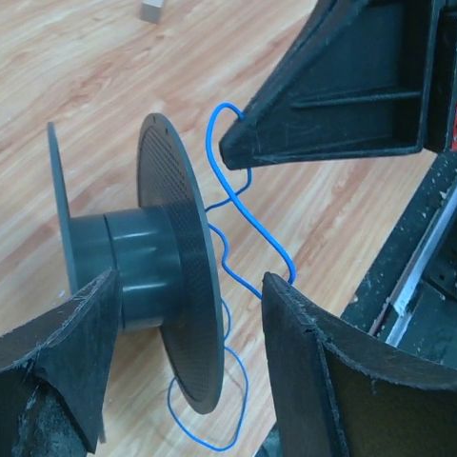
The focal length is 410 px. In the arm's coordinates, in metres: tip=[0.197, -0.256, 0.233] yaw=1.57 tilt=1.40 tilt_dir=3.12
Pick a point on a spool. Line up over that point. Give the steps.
Spool: at (149, 240)
Spot straight below the gripper: (151, 381)
Error right in the image ~ -0.014 m
Error up in the image ~ 0.048 m
Image right, in the arm's axes = (cos(yaw), sin(yaw)) = (cos(1.57), sin(1.57)) = (0.001, 1.000)
Image up, in the arm's axes = (-sin(yaw), cos(yaw)) = (-1.000, 0.001)
Move = error right * image right + error up * image up = -0.014 * (0.001, 1.000) + 0.048 * (-1.000, 0.001) = (-0.048, -0.014) m
Target = tip + move = (0.197, -0.256) + (-0.048, -0.014) = (0.149, -0.270) m
Distance to move = sqrt((-0.048)**2 + (-0.014)**2) = 0.050 m
Already lined up (within 0.02 m)? 0.050 >= 0.02, so no
